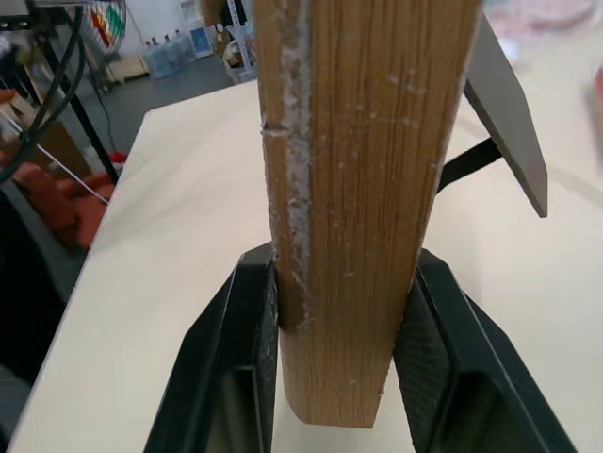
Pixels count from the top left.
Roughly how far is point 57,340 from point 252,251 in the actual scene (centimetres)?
roughly 25.7 cm
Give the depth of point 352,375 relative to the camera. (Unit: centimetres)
I'd say 9.0 cm.
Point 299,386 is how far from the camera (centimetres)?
Depth: 9.8 cm.
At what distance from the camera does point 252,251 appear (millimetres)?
Around 81 mm.
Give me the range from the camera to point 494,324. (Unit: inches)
I'd estimate 2.5 in.
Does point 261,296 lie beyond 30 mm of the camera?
yes
